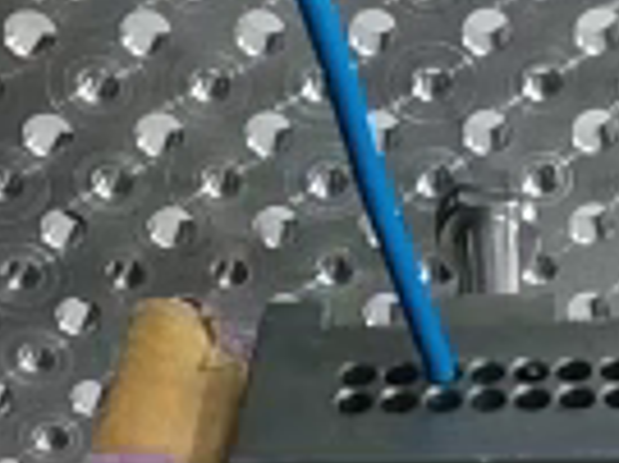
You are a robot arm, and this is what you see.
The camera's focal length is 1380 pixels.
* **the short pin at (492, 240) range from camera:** 25.4 centimetres
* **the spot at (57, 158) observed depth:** 26.3 centimetres
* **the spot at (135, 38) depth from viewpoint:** 24.9 centimetres
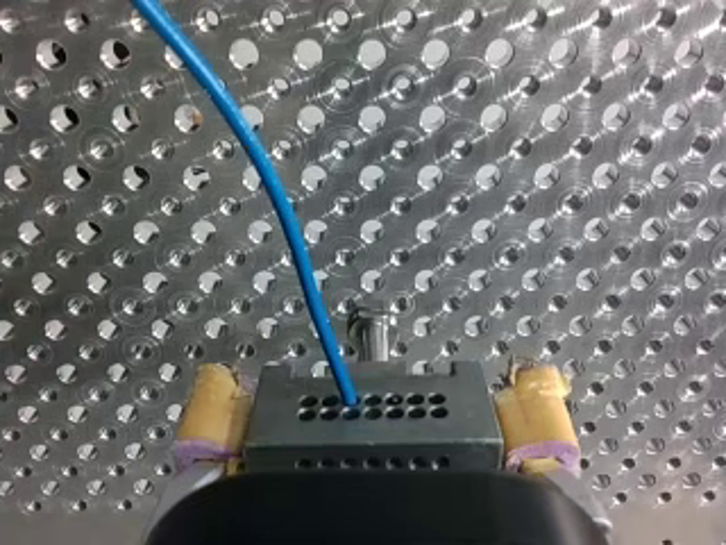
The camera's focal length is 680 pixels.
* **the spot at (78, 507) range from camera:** 30.7 centimetres
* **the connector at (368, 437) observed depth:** 10.6 centimetres
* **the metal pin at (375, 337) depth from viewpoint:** 25.6 centimetres
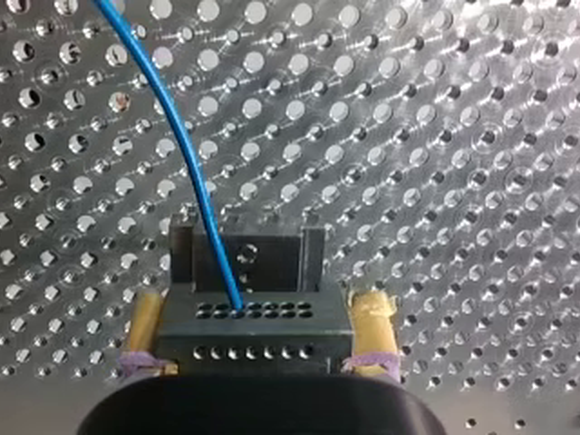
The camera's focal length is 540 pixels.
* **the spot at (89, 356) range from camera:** 29.5 centimetres
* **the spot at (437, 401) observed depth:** 32.5 centimetres
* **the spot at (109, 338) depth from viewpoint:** 29.2 centimetres
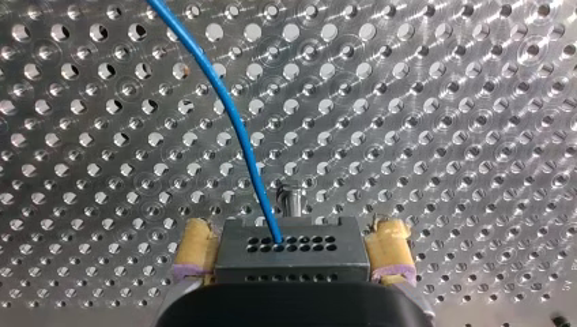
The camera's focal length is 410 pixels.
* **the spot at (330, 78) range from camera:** 23.0 centimetres
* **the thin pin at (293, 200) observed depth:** 25.7 centimetres
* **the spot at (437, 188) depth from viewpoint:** 26.5 centimetres
